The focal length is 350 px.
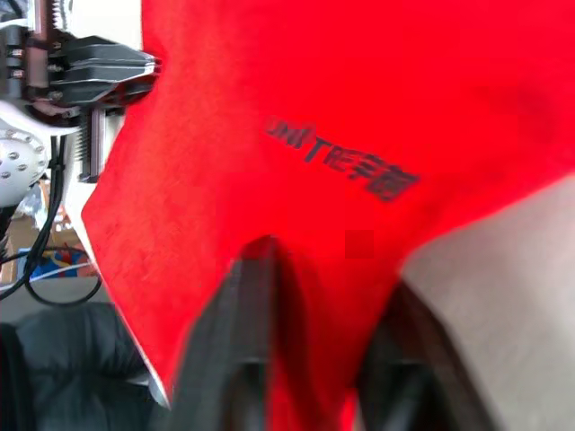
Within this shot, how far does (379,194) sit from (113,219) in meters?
0.165

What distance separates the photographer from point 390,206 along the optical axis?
76mm

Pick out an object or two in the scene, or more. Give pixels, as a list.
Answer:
- t-shirt [359,118]

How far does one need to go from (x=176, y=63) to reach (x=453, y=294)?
0.155 metres

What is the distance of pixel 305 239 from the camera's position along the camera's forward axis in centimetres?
8.6

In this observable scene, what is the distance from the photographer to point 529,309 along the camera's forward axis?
7.3 centimetres

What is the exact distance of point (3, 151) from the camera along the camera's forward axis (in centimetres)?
23.6

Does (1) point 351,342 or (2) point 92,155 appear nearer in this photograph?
(1) point 351,342

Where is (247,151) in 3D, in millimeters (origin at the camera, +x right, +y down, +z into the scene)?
(-13, -20, 115)

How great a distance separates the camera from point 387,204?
2.99 inches

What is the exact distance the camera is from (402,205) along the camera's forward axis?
75mm

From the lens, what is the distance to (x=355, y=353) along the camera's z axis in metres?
0.069

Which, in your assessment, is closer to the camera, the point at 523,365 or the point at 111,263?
the point at 523,365

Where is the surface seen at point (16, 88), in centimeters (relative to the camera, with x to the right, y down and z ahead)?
(-15.8, -7.2, 20.1)

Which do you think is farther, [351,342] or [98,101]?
[98,101]

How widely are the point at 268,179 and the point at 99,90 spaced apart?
154 mm

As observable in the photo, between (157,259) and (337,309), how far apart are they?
0.326 ft

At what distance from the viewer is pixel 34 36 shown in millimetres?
204
